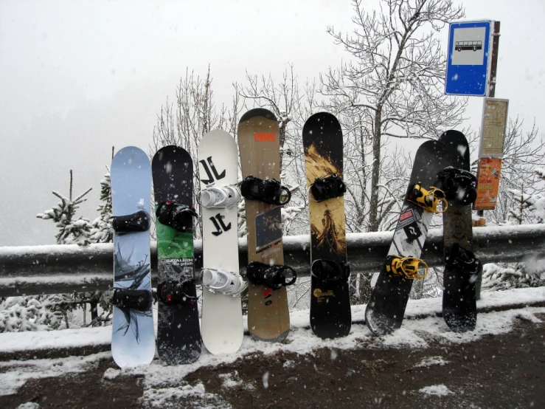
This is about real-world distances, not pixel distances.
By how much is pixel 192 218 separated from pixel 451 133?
7.04 feet

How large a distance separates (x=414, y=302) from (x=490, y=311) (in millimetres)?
565

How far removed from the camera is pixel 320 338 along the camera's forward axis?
265cm

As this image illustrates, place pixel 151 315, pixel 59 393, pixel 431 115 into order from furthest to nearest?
1. pixel 431 115
2. pixel 151 315
3. pixel 59 393

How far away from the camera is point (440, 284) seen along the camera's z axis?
14.3 meters

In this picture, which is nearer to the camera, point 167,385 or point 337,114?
point 167,385

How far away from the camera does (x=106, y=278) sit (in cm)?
257

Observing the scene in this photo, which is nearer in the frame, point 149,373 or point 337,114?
point 149,373

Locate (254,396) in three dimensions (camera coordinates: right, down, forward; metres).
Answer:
(-0.09, 1.00, 2.04)

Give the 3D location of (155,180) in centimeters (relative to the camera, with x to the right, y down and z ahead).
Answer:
(-82, -17, 272)

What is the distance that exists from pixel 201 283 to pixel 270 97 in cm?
1094

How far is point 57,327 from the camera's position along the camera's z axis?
11.6 ft

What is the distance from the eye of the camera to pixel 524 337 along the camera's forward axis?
106 inches

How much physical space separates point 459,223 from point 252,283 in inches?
64.9

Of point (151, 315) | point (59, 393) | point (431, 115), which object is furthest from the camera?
point (431, 115)

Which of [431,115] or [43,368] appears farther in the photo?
[431,115]

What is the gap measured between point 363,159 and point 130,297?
39.4ft

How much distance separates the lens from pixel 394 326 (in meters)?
2.78

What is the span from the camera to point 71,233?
3.80m

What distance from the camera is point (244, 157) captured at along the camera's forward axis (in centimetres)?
288

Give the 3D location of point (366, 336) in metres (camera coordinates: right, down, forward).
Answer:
(0.65, 0.91, 2.70)

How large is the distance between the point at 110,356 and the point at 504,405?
7.24 ft

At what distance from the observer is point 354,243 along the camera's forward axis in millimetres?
2932
